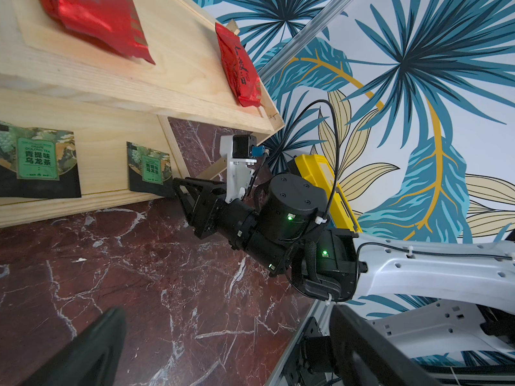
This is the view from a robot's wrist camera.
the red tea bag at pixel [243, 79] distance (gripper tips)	9.7 inches
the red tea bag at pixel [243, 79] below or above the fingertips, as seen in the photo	above
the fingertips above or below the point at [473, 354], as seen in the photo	above
